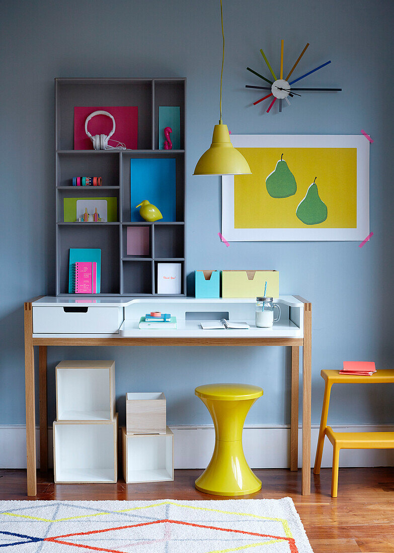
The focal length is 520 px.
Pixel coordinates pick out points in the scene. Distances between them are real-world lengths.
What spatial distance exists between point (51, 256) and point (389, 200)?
2031 mm

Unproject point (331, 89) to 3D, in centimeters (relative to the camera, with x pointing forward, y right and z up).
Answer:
(302, 79, 110)

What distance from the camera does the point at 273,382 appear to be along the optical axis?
122 inches

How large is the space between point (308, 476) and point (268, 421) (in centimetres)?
48

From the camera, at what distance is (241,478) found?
2.69m

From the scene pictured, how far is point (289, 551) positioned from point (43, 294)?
190cm

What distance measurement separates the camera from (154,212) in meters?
2.93

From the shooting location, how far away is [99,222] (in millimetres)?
2961

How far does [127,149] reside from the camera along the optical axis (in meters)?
2.96

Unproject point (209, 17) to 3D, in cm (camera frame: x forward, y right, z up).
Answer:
(300, 7, 150)

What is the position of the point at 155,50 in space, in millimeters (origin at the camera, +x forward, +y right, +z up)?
(3008, -243, 1317)

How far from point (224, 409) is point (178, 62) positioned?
1.99 m

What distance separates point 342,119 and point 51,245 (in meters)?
1.88

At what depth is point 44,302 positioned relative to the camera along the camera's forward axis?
2639 millimetres

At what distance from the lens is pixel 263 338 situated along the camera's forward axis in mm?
2625

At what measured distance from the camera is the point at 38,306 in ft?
8.61

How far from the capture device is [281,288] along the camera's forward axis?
3088 mm

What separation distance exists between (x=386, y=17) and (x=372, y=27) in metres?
0.10
